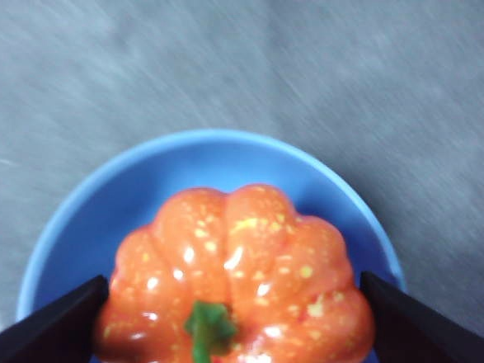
Distance from the claw tips to the bowl at pixel <86, 230> is estimated at 6.7 cm.
From the viewpoint of this photo, the pumpkin at pixel <235, 289> is 9.1 cm away.
